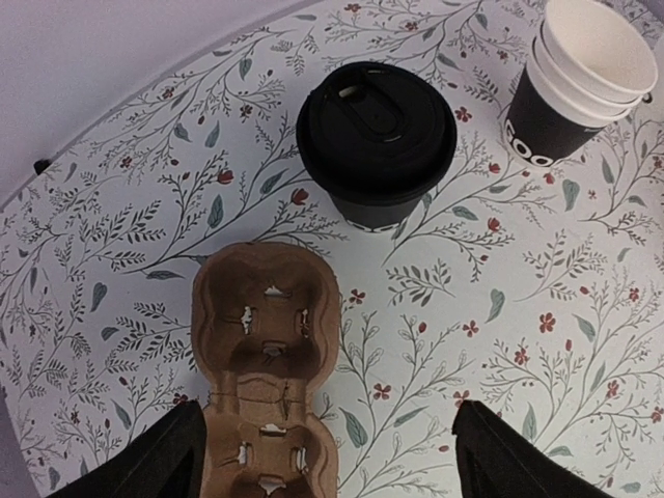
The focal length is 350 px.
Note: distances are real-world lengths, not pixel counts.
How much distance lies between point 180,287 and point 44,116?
0.294m

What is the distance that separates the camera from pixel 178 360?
271 mm

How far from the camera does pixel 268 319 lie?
10.67 inches

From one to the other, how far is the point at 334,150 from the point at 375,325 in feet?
0.473

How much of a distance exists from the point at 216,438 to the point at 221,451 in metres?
0.012

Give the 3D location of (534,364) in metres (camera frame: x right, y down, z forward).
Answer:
(0.164, 0.096, 0.239)

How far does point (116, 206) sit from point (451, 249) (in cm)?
32.2

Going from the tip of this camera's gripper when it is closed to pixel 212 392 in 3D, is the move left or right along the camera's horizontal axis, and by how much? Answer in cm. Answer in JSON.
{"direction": "left", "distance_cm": 8.1}

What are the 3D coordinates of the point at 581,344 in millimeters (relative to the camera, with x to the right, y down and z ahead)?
(211, 84, 237)

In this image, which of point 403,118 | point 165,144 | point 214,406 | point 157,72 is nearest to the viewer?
point 403,118

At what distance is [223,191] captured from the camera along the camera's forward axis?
30.6 centimetres

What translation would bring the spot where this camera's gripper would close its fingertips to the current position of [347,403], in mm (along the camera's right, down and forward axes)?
(13, 68, 155)

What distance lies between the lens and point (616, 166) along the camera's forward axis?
0.891 ft

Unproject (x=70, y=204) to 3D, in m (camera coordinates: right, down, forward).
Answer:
(-0.296, -0.045, 0.329)

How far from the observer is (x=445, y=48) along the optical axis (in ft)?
1.069

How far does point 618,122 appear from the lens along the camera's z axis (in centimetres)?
28.4

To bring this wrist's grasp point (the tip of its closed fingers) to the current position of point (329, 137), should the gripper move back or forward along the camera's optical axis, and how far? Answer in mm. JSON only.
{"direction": "forward", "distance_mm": 79}

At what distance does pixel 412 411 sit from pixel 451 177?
0.193 metres

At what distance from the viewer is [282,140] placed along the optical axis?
0.313 meters

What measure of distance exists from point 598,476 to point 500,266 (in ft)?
0.723

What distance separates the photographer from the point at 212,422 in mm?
216

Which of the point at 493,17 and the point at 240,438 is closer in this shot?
the point at 240,438

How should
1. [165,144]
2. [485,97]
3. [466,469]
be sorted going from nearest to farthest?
[466,469], [485,97], [165,144]

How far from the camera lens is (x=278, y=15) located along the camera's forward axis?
1.197 ft

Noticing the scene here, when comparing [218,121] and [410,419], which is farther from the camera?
[218,121]

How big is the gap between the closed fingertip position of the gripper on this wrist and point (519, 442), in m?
0.053

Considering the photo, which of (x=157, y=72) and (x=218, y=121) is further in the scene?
(x=157, y=72)
